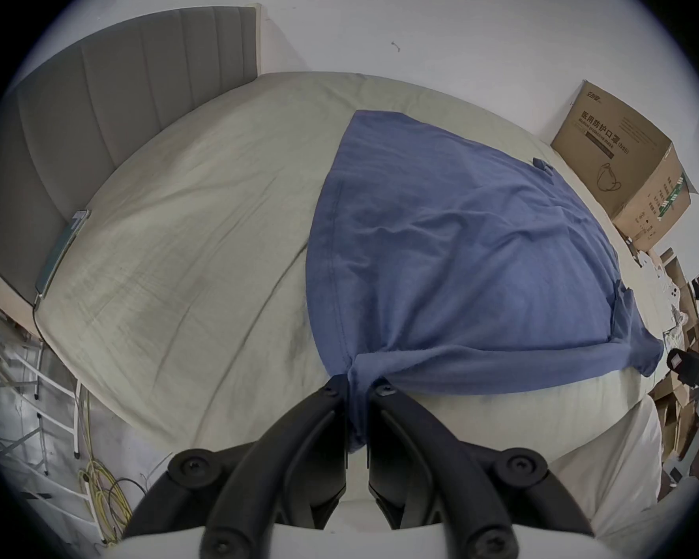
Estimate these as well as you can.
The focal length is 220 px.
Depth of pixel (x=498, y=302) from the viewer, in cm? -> Around 18 cm.
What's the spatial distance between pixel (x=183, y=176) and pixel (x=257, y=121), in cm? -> Around 19 cm, point to point.
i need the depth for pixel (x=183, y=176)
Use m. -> Maybe 0.23 m.
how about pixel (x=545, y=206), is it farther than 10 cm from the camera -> yep
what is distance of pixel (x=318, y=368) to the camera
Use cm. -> 14 cm.
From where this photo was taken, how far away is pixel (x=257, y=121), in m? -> I'd say 0.32 m.
